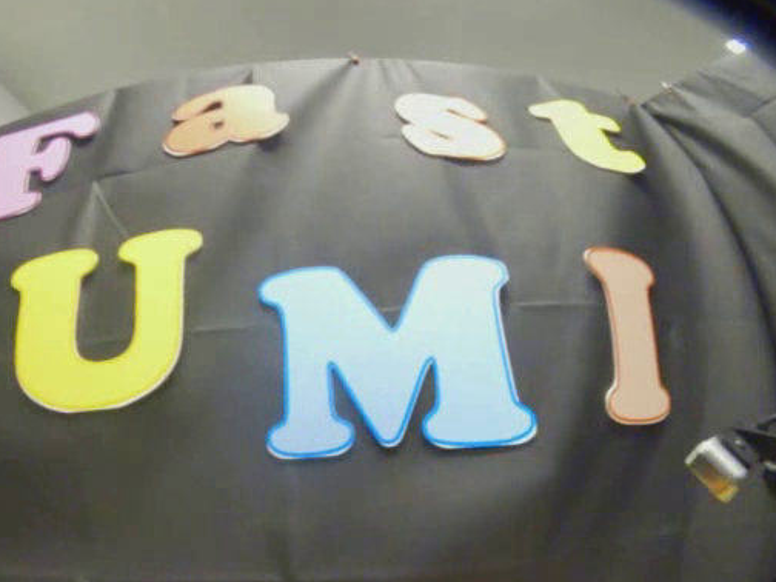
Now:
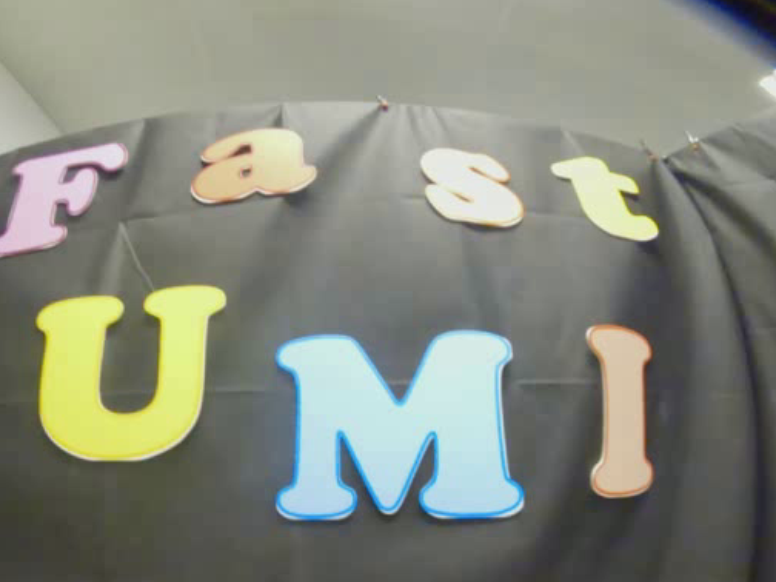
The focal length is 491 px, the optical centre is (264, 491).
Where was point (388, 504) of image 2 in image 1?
[389, 436]
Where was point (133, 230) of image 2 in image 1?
[106, 186]
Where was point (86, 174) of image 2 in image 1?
[59, 143]
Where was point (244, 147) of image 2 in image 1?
[214, 103]
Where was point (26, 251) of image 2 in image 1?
[1, 219]
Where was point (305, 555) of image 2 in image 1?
[302, 498]
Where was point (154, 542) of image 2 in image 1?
[140, 494]
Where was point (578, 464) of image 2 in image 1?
[590, 388]
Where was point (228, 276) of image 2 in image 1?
[204, 220]
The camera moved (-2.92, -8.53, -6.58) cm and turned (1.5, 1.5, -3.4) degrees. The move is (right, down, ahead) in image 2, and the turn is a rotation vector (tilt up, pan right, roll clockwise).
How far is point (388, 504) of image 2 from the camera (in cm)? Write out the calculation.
In image 1: (389, 436)
Lens distortion: too large to triangulate
Depth: about 79.4 cm
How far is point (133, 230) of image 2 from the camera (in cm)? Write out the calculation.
In image 1: (106, 186)
Lens distortion: too large to triangulate
Depth: about 85.0 cm
